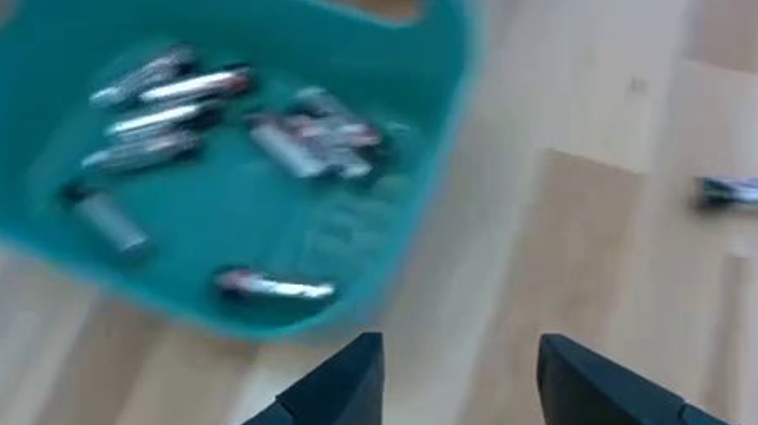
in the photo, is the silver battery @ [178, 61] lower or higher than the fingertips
Higher.
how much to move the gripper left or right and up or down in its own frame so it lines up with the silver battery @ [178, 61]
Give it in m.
Left: 0.132 metres, up: 0.062 metres.
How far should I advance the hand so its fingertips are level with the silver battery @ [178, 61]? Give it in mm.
198 millimetres.
